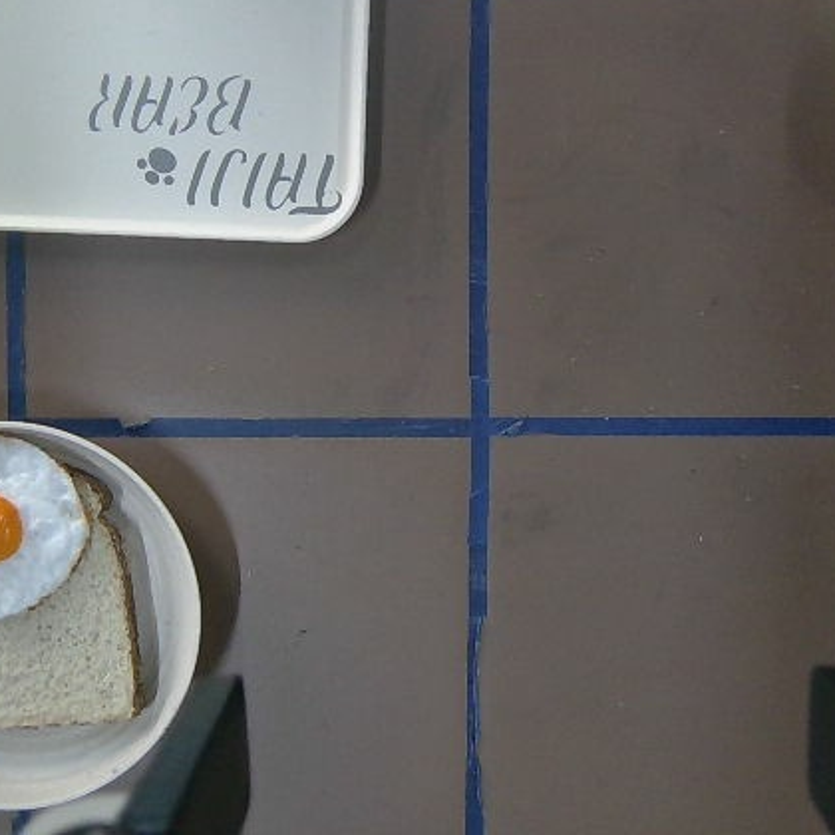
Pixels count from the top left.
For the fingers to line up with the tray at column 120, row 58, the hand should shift 19 cm to the left.
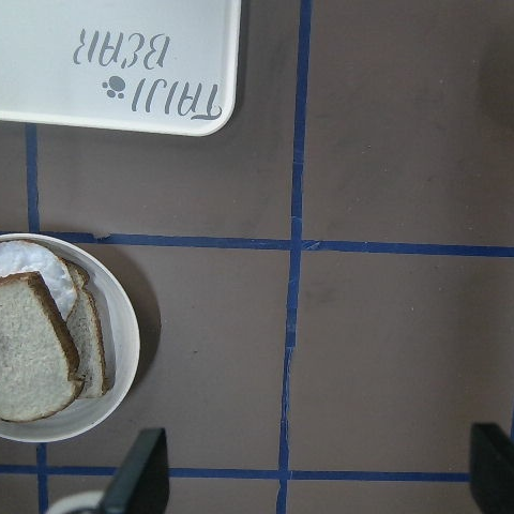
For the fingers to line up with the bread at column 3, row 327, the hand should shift 25 cm to the left.
